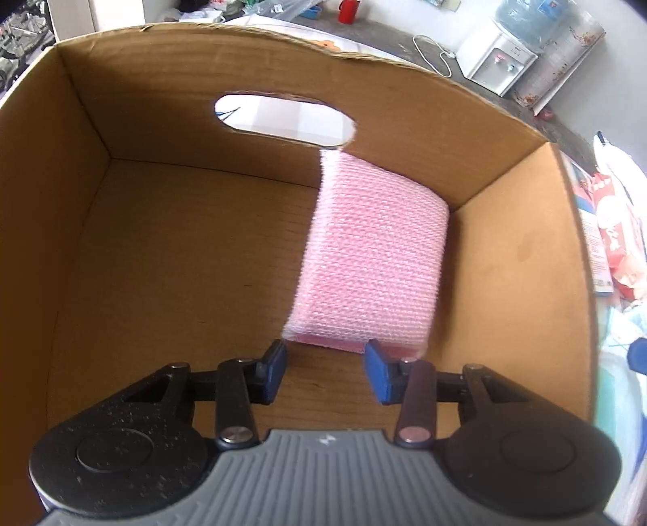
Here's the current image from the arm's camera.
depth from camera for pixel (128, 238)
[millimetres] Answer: 161 mm
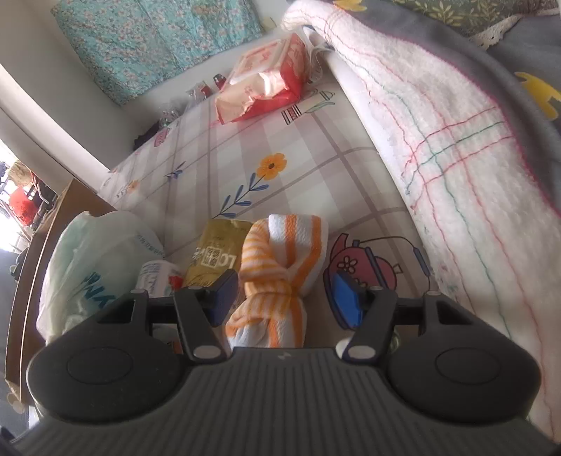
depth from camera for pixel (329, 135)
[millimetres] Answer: 268 mm
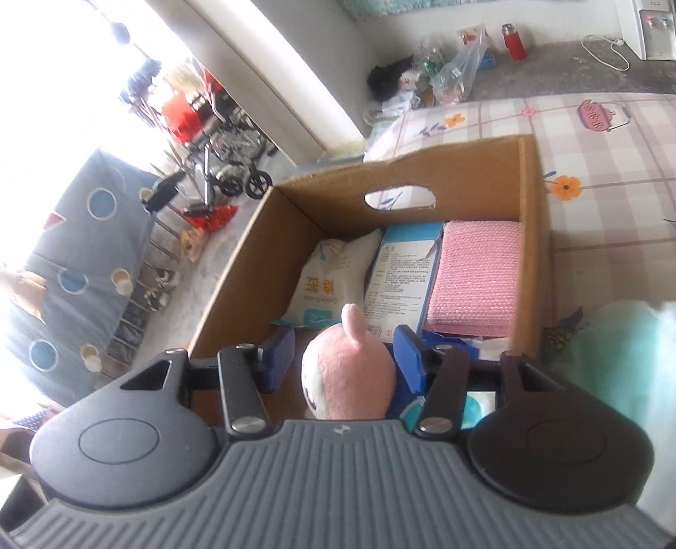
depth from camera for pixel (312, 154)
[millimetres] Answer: 1640 mm
